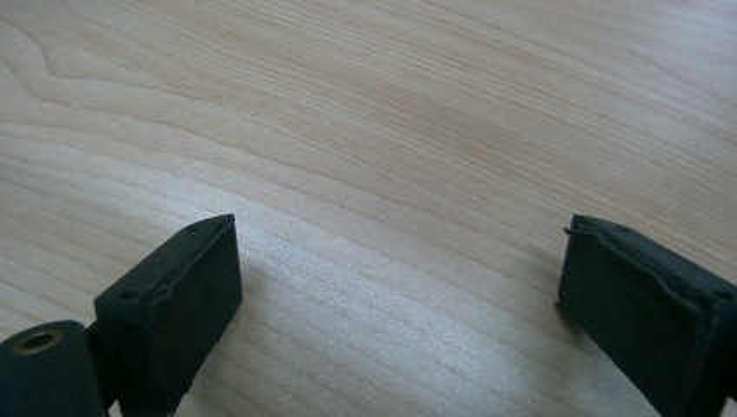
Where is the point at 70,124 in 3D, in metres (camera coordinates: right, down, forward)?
(-0.102, -0.029, 0.129)

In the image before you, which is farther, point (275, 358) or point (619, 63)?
point (619, 63)

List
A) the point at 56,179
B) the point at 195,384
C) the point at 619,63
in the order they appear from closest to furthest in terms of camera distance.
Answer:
the point at 195,384, the point at 56,179, the point at 619,63

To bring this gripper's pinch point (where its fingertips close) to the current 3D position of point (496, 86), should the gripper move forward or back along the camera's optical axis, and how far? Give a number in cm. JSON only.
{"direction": "forward", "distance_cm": 2.5}

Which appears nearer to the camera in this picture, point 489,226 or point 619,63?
point 489,226

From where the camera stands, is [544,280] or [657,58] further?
[657,58]

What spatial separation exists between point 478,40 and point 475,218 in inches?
3.03

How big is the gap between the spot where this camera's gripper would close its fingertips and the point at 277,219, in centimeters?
3.6

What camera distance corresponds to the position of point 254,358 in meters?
0.097

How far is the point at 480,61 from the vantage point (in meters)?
0.142

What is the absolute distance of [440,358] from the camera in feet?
0.319

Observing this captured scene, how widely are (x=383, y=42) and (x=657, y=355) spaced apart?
0.426 ft

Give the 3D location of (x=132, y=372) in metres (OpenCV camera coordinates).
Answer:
(-0.035, 0.025, 0.057)

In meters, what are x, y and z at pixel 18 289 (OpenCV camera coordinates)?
(-0.097, 0.023, 0.104)

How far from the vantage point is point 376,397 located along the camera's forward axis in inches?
3.68

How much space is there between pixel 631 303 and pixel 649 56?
123 millimetres

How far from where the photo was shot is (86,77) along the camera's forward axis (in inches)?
5.45

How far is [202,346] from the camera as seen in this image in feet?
0.231

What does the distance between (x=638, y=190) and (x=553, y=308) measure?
0.165 feet

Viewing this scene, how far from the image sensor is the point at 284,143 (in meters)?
0.126

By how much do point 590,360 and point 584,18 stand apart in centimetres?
13.4

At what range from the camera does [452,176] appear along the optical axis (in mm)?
121

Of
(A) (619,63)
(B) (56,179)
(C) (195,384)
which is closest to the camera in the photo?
(C) (195,384)

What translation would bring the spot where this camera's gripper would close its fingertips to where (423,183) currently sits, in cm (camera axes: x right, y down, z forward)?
(0.9, -1.4, 0.8)

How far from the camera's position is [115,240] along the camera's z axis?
111 mm

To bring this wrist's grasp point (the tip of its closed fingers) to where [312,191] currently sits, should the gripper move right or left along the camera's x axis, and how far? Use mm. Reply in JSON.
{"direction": "left", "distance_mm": 26}

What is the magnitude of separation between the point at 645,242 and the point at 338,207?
0.077 m
